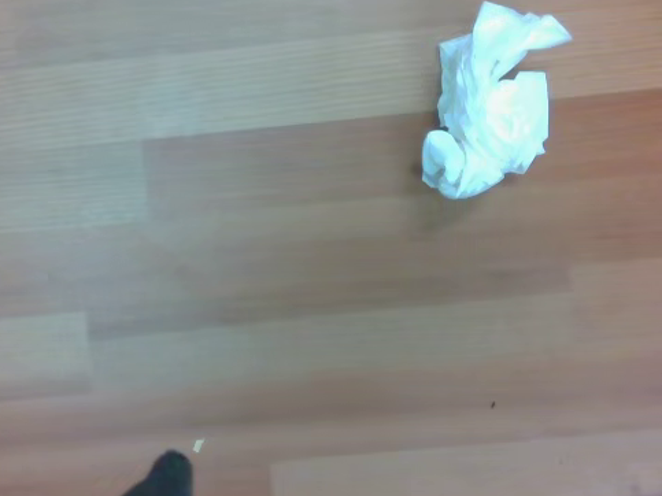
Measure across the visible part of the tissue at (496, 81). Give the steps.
Physical size ≈ 9.9 cm
Edges: (472, 196), (512, 9)
Size in pixels = sqrt((512 - 472)^2 + (196 - 9)^2) = 191 px
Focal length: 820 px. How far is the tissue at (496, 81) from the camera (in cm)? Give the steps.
Distance = focal length * physical size / size in pixels = 820 * 9.9 / 191 = 42.5 cm
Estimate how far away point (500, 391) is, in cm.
46.6
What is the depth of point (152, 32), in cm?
47.4
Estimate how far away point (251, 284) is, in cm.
46.9
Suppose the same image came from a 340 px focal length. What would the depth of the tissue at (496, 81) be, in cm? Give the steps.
Distance = focal length * physical size / size in pixels = 340 * 9.9 / 191 = 17.6 cm
